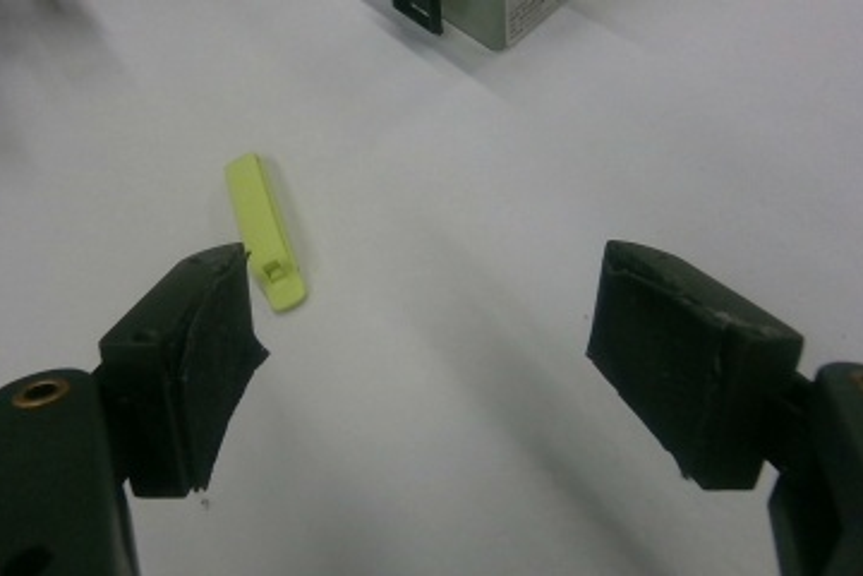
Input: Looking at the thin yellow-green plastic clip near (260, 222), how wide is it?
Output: 0.6 in.
